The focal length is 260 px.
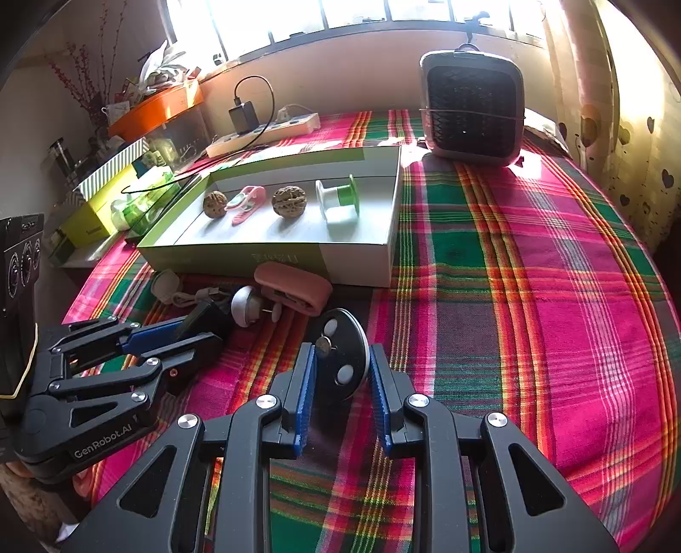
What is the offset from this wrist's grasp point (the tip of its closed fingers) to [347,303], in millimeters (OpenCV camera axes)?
(4, -25, 30)

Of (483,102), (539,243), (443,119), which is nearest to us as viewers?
(539,243)

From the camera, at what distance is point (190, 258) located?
0.189m

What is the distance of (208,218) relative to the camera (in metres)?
0.272

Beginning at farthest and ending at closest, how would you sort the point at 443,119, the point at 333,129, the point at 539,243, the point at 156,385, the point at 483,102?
the point at 333,129 > the point at 443,119 > the point at 483,102 > the point at 539,243 > the point at 156,385

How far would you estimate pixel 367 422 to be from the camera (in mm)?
111

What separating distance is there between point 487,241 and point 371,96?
493 mm

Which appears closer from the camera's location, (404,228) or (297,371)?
(297,371)

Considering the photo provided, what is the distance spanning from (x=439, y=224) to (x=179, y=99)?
64.9 centimetres

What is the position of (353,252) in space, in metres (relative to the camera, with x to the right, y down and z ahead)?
(0.008, -0.018, 0.142)

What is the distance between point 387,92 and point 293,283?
0.539 meters

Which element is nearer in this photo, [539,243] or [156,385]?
[156,385]

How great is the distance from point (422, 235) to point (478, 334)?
0.088 m

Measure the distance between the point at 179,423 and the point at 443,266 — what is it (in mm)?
164

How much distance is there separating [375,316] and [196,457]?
4.64 inches

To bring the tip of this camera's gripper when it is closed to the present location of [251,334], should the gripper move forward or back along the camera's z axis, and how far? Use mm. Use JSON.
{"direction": "forward", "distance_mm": 29}

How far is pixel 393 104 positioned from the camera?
472mm

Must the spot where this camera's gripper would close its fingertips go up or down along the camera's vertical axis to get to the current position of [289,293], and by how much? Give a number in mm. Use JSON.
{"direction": "up", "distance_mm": 32}

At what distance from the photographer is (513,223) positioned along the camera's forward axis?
17.6 cm

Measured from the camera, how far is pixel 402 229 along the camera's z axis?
194 millimetres

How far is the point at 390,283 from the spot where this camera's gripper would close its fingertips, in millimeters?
59

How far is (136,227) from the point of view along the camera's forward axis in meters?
0.325

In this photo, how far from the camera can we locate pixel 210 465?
6.1 centimetres

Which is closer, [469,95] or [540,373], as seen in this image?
[540,373]

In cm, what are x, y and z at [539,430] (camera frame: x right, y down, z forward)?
(9.8, 7.1, 8.4)

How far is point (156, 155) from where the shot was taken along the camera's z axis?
48.5 cm

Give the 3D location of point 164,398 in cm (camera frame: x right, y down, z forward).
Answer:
(-11.7, 7.6, 13.5)
